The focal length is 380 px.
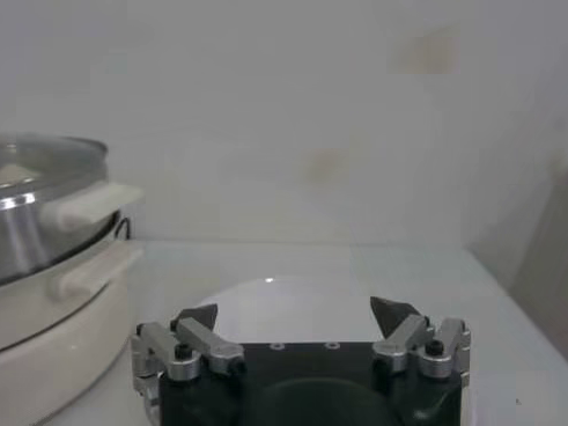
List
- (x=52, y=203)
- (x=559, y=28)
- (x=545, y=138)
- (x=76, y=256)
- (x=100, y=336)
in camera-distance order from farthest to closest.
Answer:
1. (x=545, y=138)
2. (x=559, y=28)
3. (x=100, y=336)
4. (x=76, y=256)
5. (x=52, y=203)

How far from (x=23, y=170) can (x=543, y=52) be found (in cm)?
67.8

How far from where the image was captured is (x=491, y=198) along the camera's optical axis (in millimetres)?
645

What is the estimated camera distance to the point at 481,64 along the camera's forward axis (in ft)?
1.882

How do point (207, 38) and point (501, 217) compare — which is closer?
point (207, 38)

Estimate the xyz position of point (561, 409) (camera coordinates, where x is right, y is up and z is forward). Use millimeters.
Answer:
(263, -186, 358)

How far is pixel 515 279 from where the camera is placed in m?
0.696

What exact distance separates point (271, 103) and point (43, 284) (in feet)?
1.369

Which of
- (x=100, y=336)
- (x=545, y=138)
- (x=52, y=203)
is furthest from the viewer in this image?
(x=545, y=138)

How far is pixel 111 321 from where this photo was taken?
1.327 ft

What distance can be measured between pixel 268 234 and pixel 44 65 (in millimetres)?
457

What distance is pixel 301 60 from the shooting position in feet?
1.908

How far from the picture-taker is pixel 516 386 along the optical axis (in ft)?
1.264

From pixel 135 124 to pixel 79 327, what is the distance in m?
0.379

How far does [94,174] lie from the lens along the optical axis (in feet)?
1.151

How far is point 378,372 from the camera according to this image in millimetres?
145

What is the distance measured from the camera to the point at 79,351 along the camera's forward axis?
355 millimetres

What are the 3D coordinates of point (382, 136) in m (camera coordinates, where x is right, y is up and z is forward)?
(0.157, 0.123, 0.616)

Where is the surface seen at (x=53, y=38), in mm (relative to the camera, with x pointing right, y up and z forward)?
(-359, 271, 587)

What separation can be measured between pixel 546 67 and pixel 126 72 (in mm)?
640

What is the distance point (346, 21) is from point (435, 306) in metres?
0.422

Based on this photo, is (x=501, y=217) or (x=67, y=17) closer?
(x=67, y=17)

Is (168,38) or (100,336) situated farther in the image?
(168,38)
